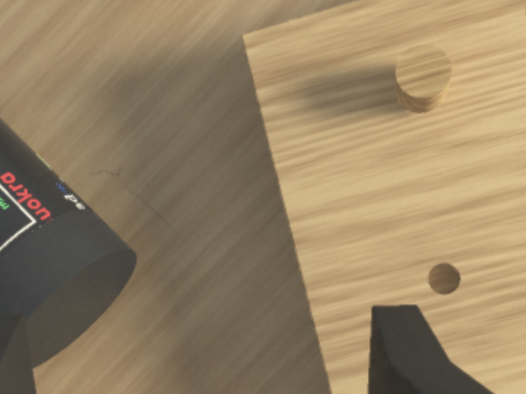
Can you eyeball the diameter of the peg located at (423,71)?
Approximately 1.3 cm
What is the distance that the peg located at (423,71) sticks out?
Approximately 1.2 cm
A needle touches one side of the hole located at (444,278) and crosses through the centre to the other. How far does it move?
Approximately 0.8 cm
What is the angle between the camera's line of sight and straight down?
Approximately 13 degrees
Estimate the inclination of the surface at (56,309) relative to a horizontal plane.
Approximately 90 degrees
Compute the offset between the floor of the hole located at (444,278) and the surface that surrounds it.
Approximately 0.4 cm
